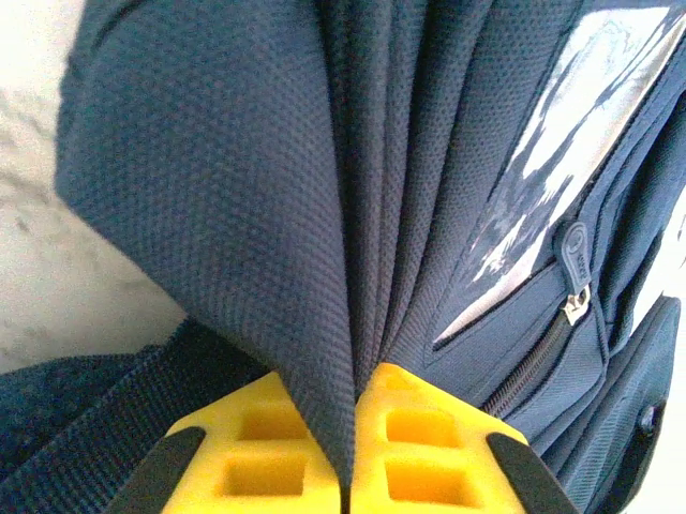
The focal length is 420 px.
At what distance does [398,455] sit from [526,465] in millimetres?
17

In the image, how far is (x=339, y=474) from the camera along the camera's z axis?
5.7cm

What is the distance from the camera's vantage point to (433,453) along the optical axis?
0.194ft

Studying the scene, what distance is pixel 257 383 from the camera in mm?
79

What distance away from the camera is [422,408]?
7.1 cm

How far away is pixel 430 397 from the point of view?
0.241ft

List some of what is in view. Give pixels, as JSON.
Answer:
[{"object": "backpack", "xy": [204, 161]}]

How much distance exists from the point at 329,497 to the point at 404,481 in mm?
15

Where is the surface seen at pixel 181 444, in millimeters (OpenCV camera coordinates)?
(-22, 27, 59)

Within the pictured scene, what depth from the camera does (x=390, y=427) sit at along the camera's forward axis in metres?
0.070

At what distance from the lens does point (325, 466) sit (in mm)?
55

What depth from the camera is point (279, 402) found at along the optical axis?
73 millimetres

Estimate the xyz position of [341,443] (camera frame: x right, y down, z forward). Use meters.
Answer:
(0.000, 0.027, 0.061)
